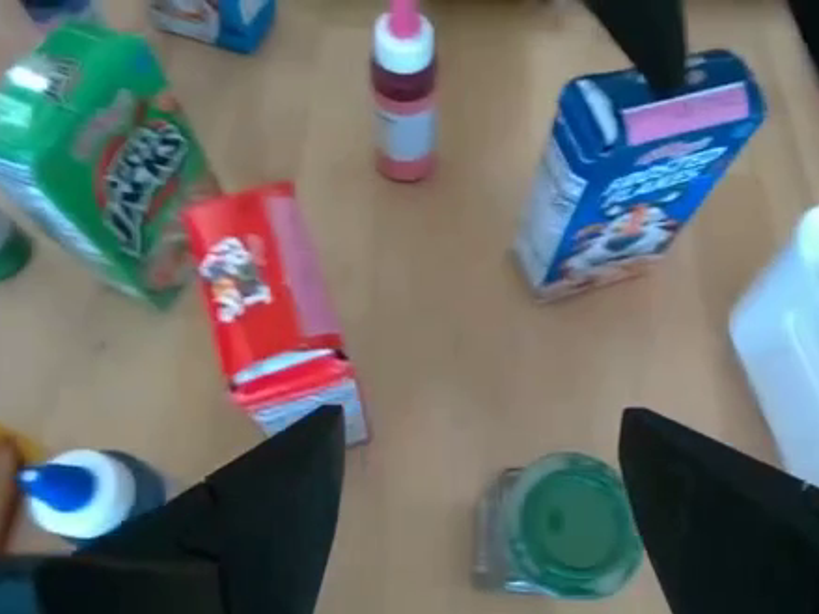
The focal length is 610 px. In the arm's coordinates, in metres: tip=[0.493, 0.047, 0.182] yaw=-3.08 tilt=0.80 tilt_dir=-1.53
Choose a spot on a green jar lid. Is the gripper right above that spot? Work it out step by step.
Green jar lid: at (568, 525)
Going straight down, the gripper lands at: (445, 544)
Gap right in the picture ≈ 0.034 m
Gap up in the picture ≈ -0.005 m (as if seen from straight overhead; perspective puts the point's pixel above the landing spot)
Picture right, in the arm's axes = (cos(yaw), sin(yaw)) = (cos(-3.08), sin(-3.08)) = (-0.998, -0.062)
Picture up, in the arm's axes = (-sin(yaw), cos(yaw)) = (0.062, -0.998)
Move = gap right · picture right + gap up · picture up = 0.034 · (-0.998, -0.062) + (-0.005) · (0.062, -0.998) = (-0.034, 0.003) m
Target = tip + move = (0.493, 0.047) + (-0.034, 0.003) = (0.459, 0.050) m
Distance to move = √((-0.034)² + 0.003²) = 0.034 m
Lined up (within 0.02 m)? 0.034 ≥ 0.02, so no
